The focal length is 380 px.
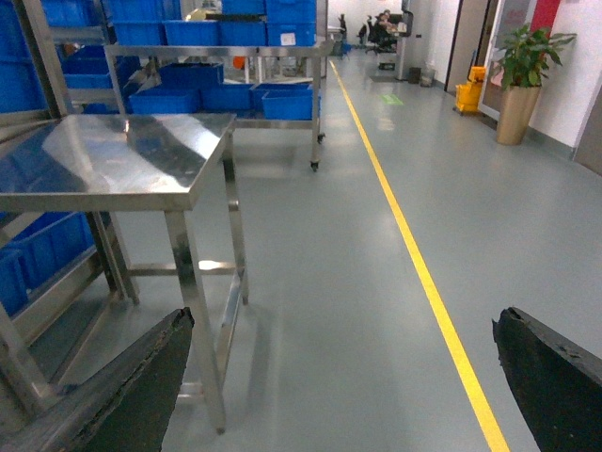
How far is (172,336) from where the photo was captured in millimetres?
86

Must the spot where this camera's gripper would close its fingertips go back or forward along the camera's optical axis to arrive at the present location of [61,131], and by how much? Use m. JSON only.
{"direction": "forward", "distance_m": 0.957}

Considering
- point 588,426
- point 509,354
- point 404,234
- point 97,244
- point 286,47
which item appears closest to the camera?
point 588,426

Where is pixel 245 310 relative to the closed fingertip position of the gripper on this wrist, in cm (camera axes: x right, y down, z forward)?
(-27.0, 29.3, 146.8)

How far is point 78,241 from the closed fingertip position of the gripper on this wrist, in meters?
1.62

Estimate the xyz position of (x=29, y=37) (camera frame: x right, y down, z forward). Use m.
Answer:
(-0.796, -0.564, 1.081)

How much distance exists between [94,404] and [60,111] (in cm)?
140.8

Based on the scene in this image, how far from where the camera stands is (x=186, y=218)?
721 mm

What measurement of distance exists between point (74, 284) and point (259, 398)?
0.77 m

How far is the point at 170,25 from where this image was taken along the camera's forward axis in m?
2.54

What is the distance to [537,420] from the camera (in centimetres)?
8.6

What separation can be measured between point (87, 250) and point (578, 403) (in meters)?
1.67

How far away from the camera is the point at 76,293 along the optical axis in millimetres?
1352

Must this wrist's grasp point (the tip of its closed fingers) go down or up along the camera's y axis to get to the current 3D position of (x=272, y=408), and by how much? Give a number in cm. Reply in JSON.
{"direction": "down", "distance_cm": 52.1}

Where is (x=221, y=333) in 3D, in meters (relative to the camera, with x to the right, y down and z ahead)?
(-0.271, 0.314, 1.188)

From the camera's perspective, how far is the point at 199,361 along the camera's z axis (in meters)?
0.94

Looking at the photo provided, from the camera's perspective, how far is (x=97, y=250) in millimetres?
1456

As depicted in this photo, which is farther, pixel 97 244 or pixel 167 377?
pixel 97 244

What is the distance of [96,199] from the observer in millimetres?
688

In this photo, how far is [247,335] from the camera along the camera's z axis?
1445mm

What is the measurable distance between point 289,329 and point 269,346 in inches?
4.47

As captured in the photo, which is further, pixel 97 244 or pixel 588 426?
pixel 97 244

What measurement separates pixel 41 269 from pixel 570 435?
4.932 feet

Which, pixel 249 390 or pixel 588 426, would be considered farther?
pixel 249 390

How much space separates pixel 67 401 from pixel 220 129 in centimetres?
107.7

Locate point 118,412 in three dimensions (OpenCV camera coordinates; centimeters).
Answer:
(-3.4, 3.2, 6.7)

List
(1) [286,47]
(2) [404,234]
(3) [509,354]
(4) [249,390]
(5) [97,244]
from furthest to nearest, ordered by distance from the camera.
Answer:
(1) [286,47] → (2) [404,234] → (5) [97,244] → (4) [249,390] → (3) [509,354]
